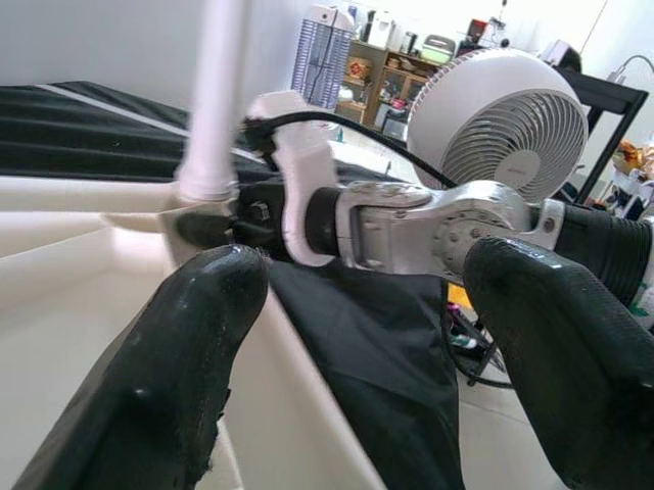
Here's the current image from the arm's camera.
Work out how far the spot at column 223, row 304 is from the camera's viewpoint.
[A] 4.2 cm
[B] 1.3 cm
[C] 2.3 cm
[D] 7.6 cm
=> D
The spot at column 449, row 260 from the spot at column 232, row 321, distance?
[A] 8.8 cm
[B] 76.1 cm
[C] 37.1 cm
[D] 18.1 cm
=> D
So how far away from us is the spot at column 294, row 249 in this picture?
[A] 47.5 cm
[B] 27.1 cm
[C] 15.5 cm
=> B
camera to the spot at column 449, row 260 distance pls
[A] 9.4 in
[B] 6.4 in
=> A
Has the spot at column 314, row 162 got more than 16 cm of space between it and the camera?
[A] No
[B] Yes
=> B
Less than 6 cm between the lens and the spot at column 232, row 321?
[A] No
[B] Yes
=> A
